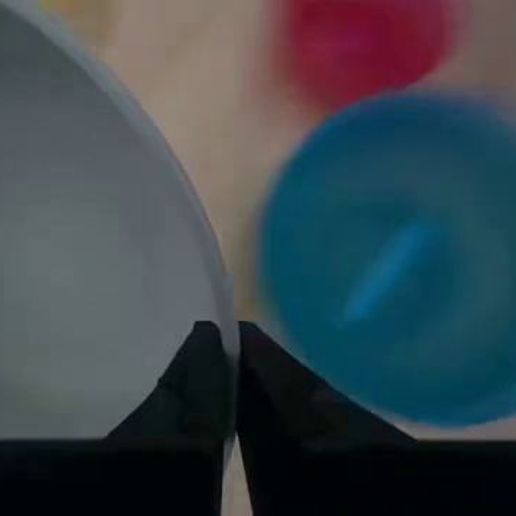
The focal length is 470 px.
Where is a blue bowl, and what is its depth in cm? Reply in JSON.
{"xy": [432, 263], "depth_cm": 26.1}
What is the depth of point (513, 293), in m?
0.238
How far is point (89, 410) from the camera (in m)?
0.146
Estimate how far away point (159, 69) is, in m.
0.335
